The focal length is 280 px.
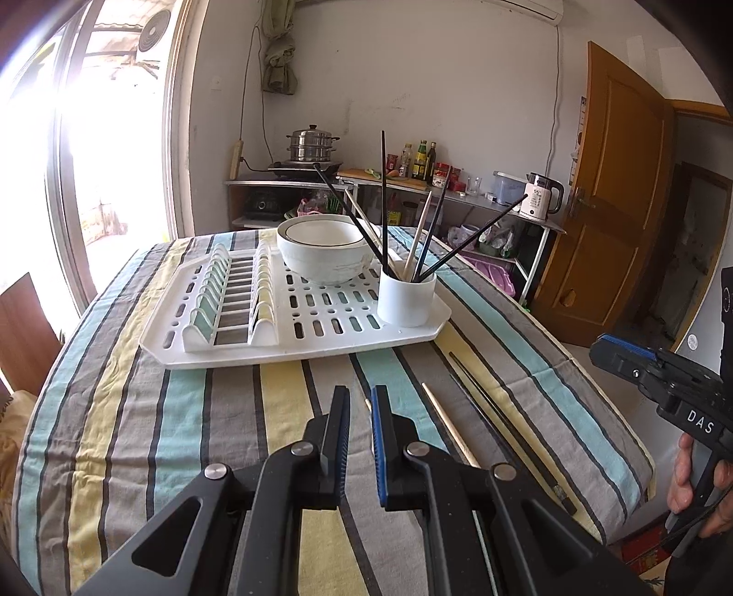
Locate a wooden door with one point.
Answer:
(609,206)

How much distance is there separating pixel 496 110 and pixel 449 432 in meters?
1.836

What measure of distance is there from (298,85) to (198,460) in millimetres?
2027

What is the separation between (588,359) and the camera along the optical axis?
4.775ft

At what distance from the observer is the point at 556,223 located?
1210 mm

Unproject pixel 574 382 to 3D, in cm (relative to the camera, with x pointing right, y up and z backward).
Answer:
(29.0, -8.4, -30.2)

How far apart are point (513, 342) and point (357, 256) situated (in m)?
0.251

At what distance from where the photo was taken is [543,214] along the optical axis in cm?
112.8

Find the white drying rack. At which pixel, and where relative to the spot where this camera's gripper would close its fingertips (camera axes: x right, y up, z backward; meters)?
[293, 339], offset (-0.077, 0.014, -0.176)

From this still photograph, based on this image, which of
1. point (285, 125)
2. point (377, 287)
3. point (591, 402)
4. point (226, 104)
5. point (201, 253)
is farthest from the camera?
point (285, 125)

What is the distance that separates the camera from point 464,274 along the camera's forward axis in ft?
1.715

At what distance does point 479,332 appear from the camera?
0.373m

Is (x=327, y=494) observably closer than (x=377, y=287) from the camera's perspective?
Yes

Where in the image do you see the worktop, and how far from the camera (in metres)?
(137, 412), 0.198 metres

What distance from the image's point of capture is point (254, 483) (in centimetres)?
6.8

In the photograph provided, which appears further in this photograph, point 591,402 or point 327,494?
point 591,402

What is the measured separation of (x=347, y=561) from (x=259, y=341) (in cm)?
22.7

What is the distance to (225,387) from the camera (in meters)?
0.248

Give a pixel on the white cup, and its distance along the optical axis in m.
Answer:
(406, 297), 0.318 m

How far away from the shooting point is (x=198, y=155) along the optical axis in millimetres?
1034

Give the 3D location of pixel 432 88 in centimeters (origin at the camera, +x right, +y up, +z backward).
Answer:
(41.9, 140.4, -122.9)
